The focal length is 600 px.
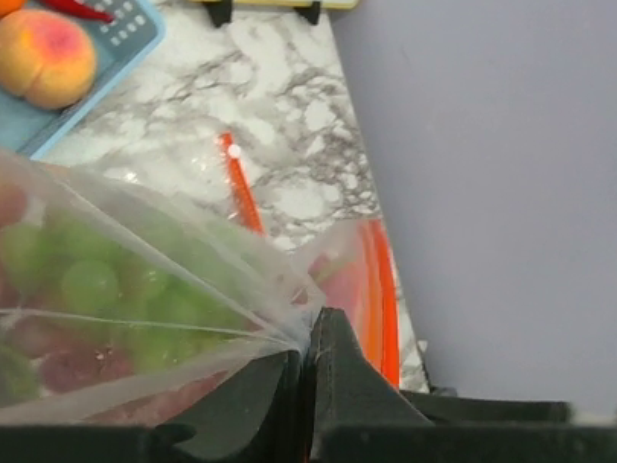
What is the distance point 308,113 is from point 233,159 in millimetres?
149

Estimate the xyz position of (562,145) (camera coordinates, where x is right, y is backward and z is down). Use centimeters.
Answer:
(29.9, -68.7, -10.1)

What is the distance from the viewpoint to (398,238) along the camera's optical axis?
88.9 cm

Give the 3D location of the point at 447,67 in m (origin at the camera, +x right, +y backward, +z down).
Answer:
(0.180, -0.770, -0.212)

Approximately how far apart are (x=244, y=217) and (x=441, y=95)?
316mm

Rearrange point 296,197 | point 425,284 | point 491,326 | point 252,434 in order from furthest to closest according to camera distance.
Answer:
point 425,284, point 491,326, point 296,197, point 252,434

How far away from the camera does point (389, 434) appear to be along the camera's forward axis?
1.30 inches

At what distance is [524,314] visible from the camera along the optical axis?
2.531ft

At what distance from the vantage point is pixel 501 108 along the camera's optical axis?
732 millimetres

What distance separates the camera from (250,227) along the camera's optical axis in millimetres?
678

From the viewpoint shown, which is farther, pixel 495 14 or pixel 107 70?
pixel 495 14

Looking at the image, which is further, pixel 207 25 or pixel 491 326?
pixel 491 326

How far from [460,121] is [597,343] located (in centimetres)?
32.9

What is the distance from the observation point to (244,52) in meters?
0.721

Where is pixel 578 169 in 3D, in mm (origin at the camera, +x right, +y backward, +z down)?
(316, -681, -72)

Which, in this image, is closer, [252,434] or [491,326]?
[252,434]

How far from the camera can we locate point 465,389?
2.846ft

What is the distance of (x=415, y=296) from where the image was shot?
0.894m

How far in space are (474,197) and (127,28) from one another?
468 mm

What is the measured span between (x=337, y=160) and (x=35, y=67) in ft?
1.332

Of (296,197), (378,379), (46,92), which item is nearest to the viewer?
(378,379)

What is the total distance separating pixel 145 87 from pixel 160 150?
2.59 inches

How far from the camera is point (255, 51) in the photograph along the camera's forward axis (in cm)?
73.3
